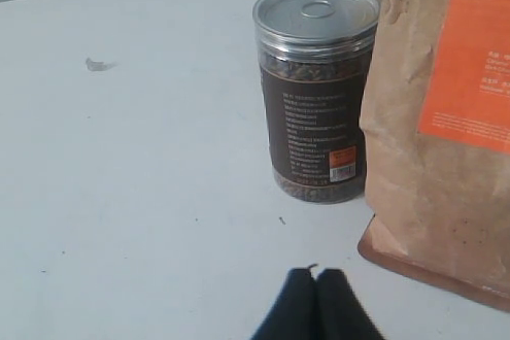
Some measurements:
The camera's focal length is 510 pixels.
tool-frame planar gripper move to the kraft pouch at pixel (496,122): 7.7 cm to the right / 1.5 cm up
pre-approach TCP alignment for the silver-topped can at pixel (316,90): 0.2 cm to the right / 1.7 cm up
the kraft pouch at pixel (496,122) ahead of fingertips along the gripper's pointing direction: 10.8 cm
TCP to the silver-topped can at pixel (316,90) along tool axis: 16.8 cm
